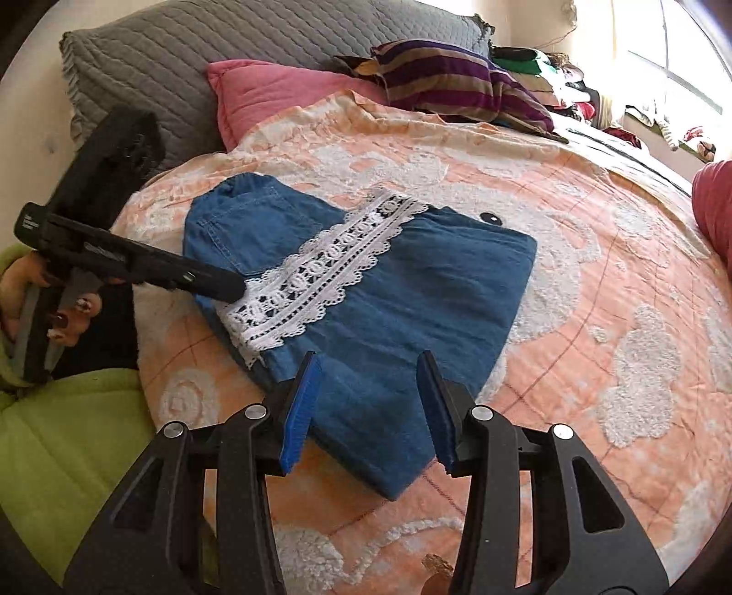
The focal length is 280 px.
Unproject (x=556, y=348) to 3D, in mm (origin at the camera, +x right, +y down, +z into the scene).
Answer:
(140, 41, 169)

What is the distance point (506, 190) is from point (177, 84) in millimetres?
802

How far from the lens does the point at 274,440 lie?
0.068 metres

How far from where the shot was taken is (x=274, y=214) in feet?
0.930

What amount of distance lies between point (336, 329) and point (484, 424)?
4.56 inches

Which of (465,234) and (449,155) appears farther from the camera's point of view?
(449,155)

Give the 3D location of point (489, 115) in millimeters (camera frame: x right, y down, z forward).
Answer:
(352, -500, 624)

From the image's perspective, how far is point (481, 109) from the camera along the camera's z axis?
60.9 cm

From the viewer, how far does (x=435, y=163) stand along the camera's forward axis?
1.416ft

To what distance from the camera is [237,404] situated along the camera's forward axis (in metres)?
0.150

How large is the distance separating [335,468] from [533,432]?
0.098 metres

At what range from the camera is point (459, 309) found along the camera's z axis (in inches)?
6.79

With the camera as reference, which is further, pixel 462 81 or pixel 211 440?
pixel 462 81

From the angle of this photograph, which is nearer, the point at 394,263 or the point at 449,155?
the point at 394,263

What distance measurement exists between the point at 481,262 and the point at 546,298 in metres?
0.077

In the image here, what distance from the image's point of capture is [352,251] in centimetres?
21.9

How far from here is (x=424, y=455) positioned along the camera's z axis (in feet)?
0.369

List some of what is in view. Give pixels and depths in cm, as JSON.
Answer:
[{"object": "bed", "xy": [594, 366], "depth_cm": 15.2}]
